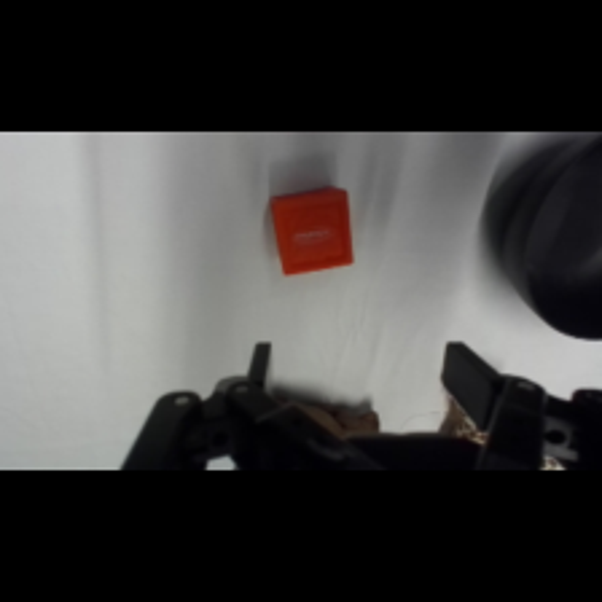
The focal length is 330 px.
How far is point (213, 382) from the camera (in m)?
0.334
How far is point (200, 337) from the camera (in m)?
0.315
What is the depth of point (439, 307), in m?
0.324
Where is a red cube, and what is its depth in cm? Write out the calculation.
Position in the image: (310, 229)
Edge pixels: (306, 190), (320, 267)
Apparent size = sqrt((320 - 306)^2 + (267 - 190)^2) = 78 px
Real size: about 5.6 cm
Distance = focal length * real size / apparent size = 330 * 5.6 / 78 = 23.7 cm
